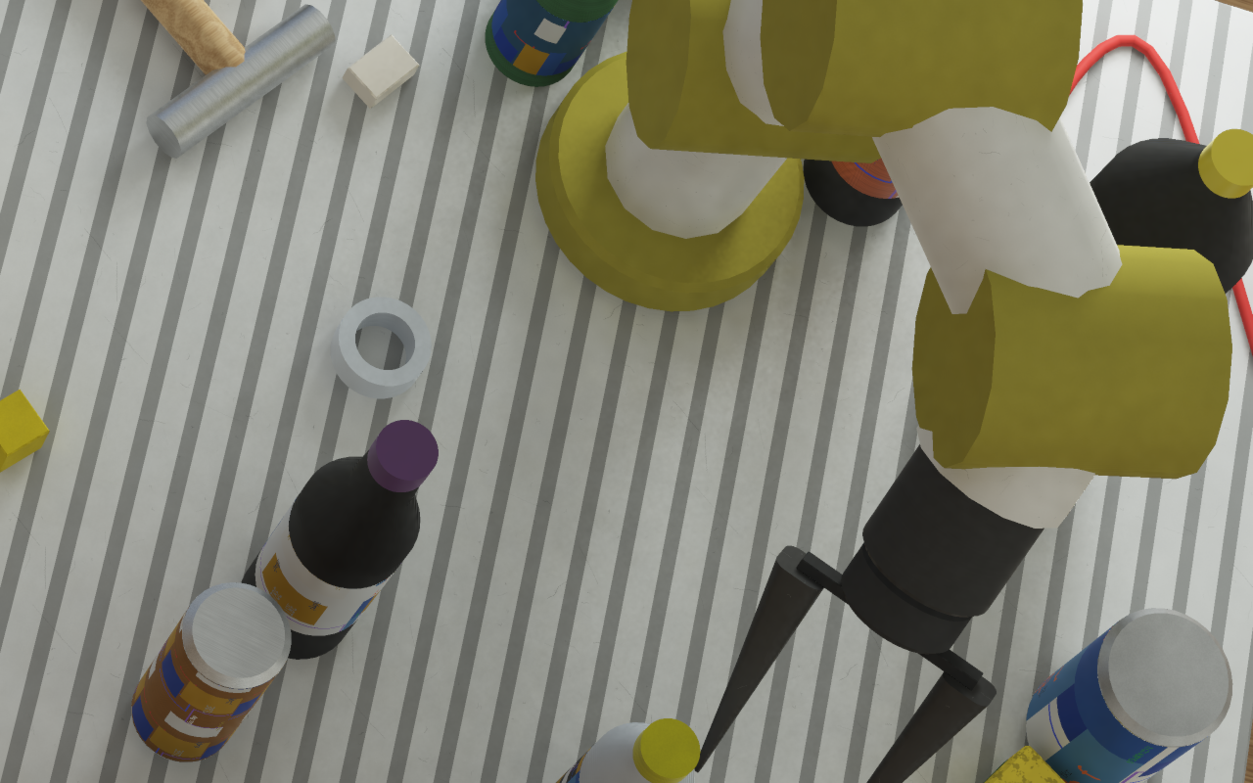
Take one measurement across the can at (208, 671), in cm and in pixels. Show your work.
True span ≈ 5.1 cm
Edges: (165, 643), (255, 702)
Apparent span = √((255 - 165)² + (702 - 643)²) = 108 px
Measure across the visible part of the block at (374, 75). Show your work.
True span ≈ 3.6 cm
Edges: (355, 91), (406, 50)
Apparent span = √((406 - 355)² + (91 - 50)²) = 65 px
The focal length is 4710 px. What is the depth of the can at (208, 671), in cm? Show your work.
Depth = focal length × true span / apparent span = 4710 × 5.1 / 108 = 222.4 cm
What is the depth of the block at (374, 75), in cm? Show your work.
Depth = focal length × true span / apparent span = 4710 × 3.6 / 65 = 260.9 cm
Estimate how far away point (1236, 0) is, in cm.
360.1
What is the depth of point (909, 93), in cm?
212.1
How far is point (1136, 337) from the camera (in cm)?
216.5
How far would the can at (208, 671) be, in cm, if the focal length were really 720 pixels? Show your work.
Depth = focal length × true span / apparent span = 720 × 5.1 / 108 = 34.0 cm
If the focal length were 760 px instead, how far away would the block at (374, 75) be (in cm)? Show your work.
Depth = focal length × true span / apparent span = 760 × 3.6 / 65 = 42.1 cm
